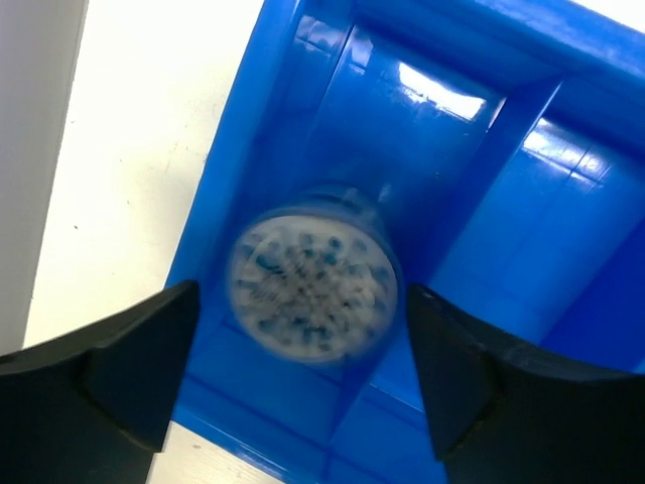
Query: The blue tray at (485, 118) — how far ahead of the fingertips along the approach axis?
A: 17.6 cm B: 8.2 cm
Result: B
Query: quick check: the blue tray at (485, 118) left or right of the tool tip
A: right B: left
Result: A
